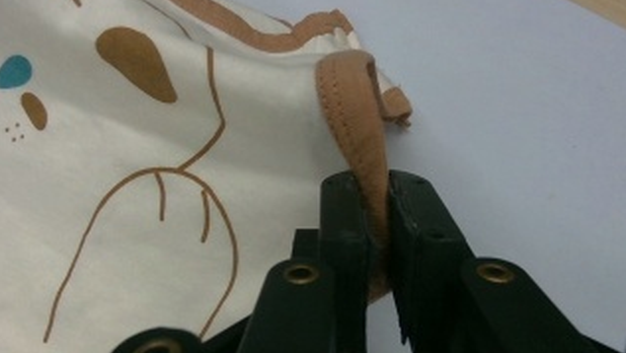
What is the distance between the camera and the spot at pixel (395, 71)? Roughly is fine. 201 mm
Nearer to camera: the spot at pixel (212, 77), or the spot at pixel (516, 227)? the spot at pixel (212, 77)
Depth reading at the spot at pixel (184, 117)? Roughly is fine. 146 mm
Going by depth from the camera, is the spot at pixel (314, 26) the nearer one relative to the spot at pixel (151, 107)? no
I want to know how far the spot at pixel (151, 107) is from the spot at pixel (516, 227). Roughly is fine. 147 mm
